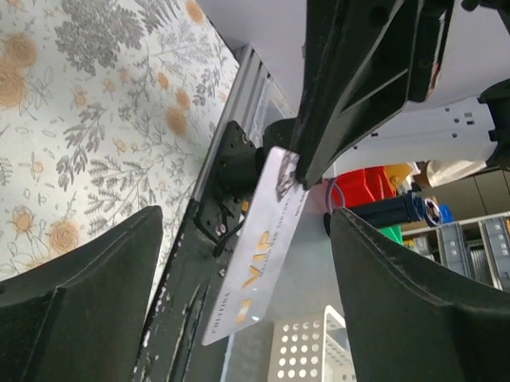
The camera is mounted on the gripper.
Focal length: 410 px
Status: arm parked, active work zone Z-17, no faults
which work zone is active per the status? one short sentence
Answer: The active work zone is Z-17.
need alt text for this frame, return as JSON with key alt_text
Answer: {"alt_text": "Wrist camera view of a black gripper holding a flat white item with gold markings beside a floral-patterned surface"}
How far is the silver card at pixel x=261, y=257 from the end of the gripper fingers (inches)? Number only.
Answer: 1.7
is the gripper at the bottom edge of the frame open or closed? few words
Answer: Open, fingers apart
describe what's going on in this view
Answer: A black gripper coming in from the top is holding a flat white item with gold markings, and the camera's own dark fingers are on either side of the lower part of the view. A pale floral-patterned surface fills the left side. White robot arm parts, red and blue items and a white perforated basket are on the right.
